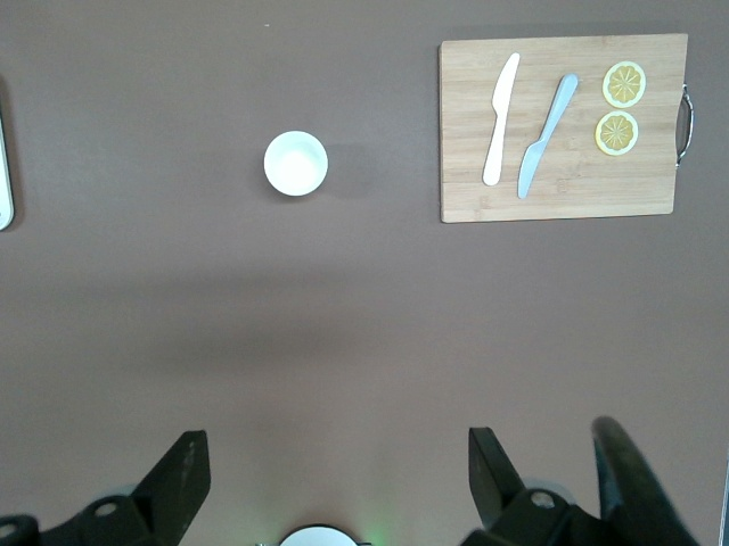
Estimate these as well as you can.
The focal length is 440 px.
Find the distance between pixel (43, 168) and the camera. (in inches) Approximately 23.6 inches.
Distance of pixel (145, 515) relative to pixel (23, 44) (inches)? That's roughly 27.8 inches.
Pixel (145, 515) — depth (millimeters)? About 110 millimeters.
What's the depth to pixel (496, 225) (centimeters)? I'd say 62.5 centimeters.
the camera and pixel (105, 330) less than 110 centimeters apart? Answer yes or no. Yes
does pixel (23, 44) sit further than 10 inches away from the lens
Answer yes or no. Yes
